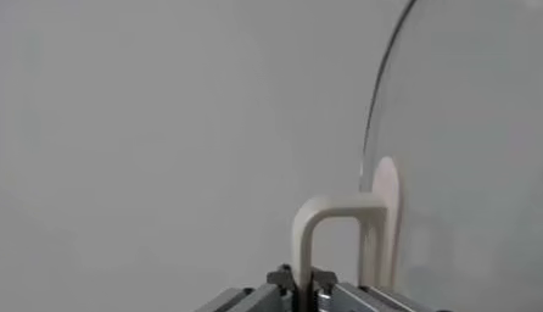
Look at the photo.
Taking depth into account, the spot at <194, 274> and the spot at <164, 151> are 0.22 metres apart.
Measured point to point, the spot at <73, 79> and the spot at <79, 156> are 0.12 metres apart.
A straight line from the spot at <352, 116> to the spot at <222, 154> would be 0.21 metres long.
